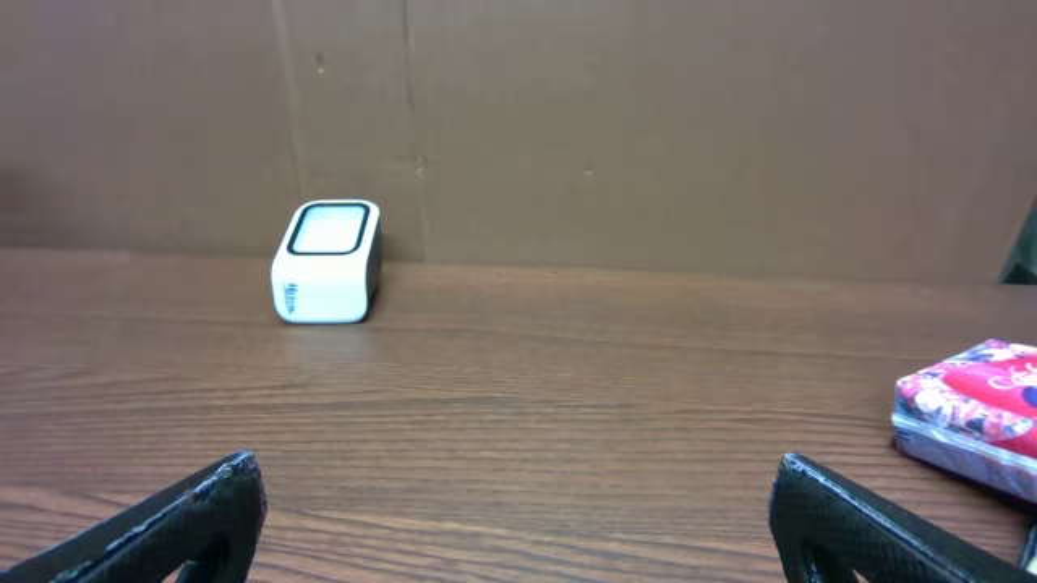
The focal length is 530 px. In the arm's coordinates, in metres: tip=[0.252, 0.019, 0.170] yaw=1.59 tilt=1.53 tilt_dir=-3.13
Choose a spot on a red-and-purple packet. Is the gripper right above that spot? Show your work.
Red-and-purple packet: at (966, 399)
Spot straight below the gripper: below the picture
Offset right in the picture ≈ 0.274 m
Offset up in the picture ≈ 0.183 m
Picture right, in the arm's axes = (cos(yaw), sin(yaw)) = (cos(1.59), sin(1.59)) = (-0.019, 1.000)
Picture up, in the arm's axes = (-sin(yaw), cos(yaw)) = (-1.000, -0.019)
Move = offset right × picture right + offset up × picture up = 0.274 × (-0.019, 1.000) + 0.183 × (-1.000, -0.019) = (-0.188, 0.271) m
New position = tip + move = (0.252, 0.019) + (-0.188, 0.271) = (0.064, 0.290) m
Distance to move = √((-0.188)² + 0.271²) = 0.330 m
Lined up (within 0.02 m)? 0.330 ≥ 0.02, so no
